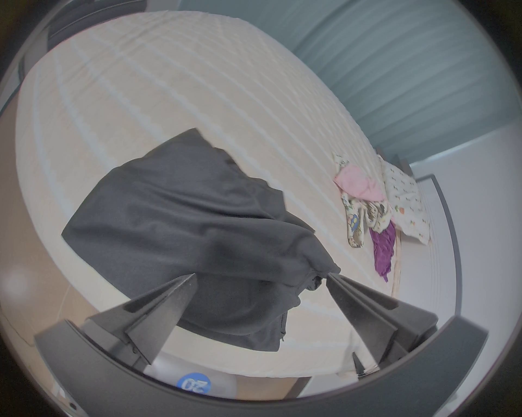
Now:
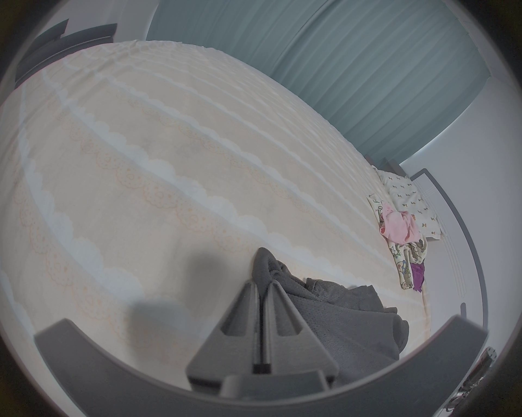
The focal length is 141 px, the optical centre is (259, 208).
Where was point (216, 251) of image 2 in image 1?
[169, 108]
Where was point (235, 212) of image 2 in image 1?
[185, 100]
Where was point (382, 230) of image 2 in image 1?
[334, 177]
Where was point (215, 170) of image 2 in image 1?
[185, 87]
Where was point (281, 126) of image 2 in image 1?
[253, 79]
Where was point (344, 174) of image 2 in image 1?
[309, 124]
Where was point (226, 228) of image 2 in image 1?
[178, 104]
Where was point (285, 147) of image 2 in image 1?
[244, 87]
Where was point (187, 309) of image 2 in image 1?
[148, 119]
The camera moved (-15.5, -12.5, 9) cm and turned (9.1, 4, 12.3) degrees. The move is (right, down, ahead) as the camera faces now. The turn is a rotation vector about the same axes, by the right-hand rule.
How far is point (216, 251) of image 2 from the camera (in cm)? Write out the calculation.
Match in image 1: (169, 108)
Lens distortion: too large to triangulate
Depth: about 9.1 cm
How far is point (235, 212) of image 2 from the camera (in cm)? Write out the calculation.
Match in image 1: (185, 100)
Lens distortion: too large to triangulate
Depth: about 11.3 cm
